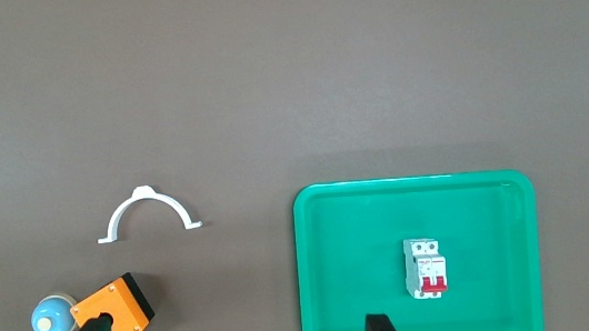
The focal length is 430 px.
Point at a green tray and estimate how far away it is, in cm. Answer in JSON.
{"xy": [351, 226], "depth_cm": 62.3}
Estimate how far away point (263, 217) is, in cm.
62.7
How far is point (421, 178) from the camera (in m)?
0.596
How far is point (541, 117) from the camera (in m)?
0.608
